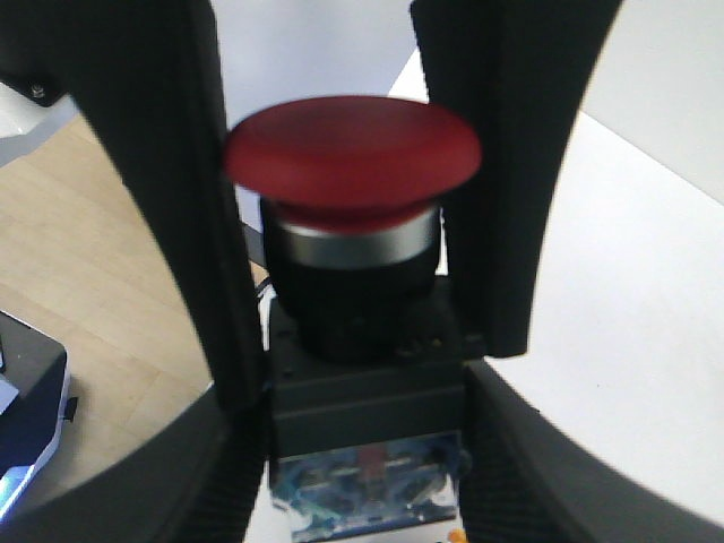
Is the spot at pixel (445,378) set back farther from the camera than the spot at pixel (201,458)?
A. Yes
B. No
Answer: A
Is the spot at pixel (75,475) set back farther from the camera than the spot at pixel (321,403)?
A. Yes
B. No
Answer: A
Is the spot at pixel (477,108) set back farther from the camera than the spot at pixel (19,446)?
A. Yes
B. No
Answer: B
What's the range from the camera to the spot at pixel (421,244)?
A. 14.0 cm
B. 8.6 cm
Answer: B
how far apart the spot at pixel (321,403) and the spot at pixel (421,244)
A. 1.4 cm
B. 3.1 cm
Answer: B
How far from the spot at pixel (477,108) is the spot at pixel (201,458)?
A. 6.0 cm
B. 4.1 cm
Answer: A
